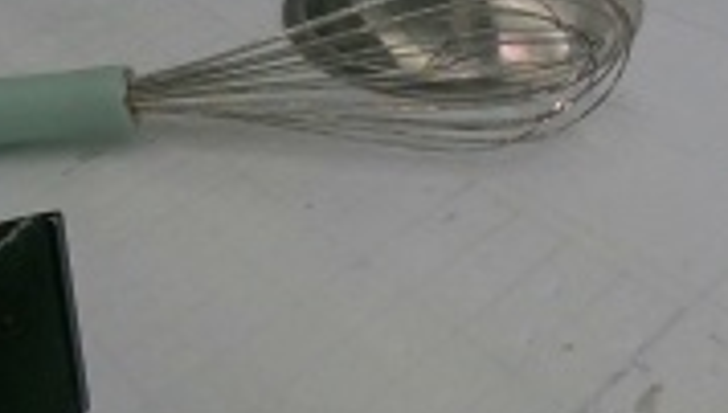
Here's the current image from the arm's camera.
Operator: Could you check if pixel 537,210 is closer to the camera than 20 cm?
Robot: No
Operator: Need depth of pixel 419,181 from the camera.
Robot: About 28.6 cm
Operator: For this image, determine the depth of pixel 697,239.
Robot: About 25.6 cm
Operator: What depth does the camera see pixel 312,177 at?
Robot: About 29.2 cm
